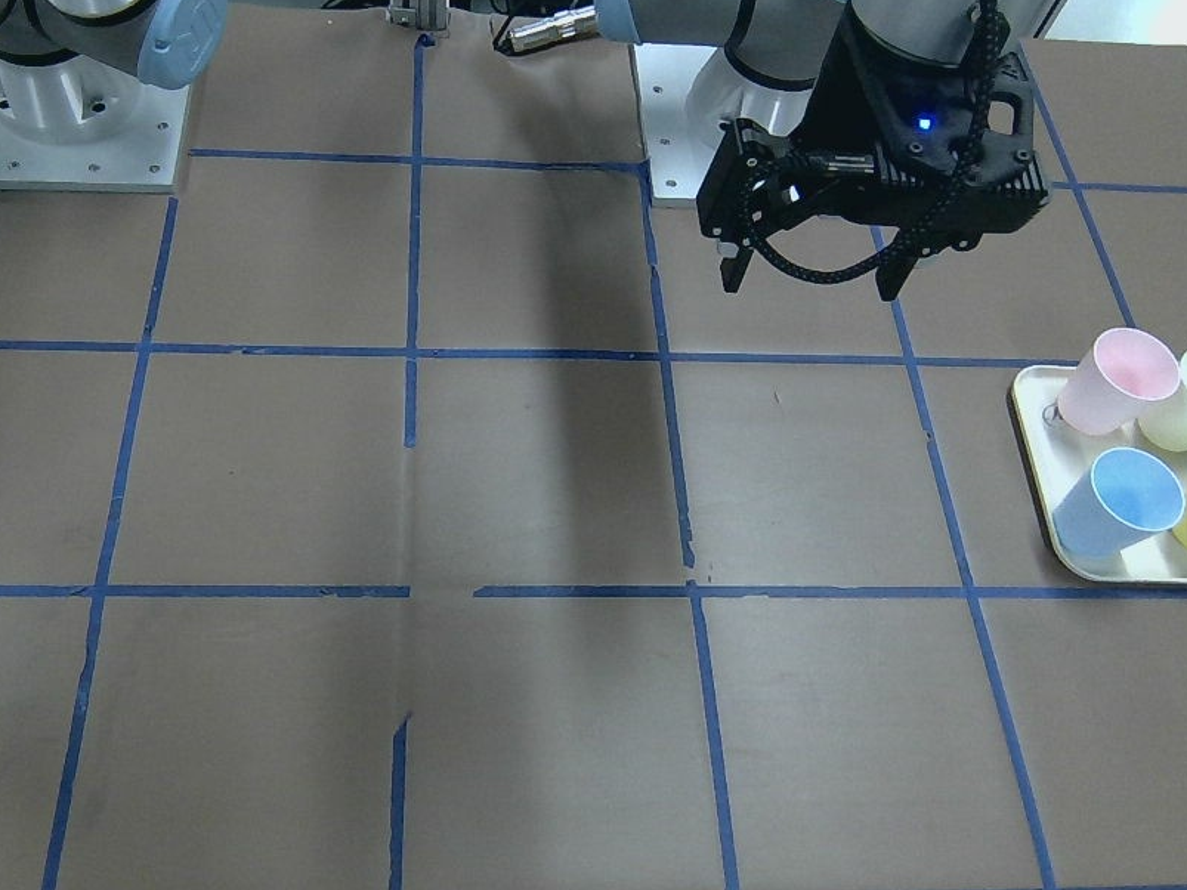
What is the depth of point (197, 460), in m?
0.902
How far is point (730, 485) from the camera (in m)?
0.912
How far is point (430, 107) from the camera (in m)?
1.131
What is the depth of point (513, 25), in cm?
117.3
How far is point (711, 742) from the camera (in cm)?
80.3
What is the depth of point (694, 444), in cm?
93.7
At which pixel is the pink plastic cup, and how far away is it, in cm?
(1124, 370), 94.2 cm
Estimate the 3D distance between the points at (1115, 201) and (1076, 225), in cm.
5.9
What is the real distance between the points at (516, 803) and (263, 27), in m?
0.890
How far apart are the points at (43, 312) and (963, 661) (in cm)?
87.4
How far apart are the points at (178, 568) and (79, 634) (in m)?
0.091
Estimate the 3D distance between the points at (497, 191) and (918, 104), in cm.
66.3
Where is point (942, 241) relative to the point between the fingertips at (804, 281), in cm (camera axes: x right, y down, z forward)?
6.4, -1.6, -3.6
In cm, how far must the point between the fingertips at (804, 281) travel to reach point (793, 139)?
10.7
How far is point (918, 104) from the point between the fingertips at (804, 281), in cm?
15.9
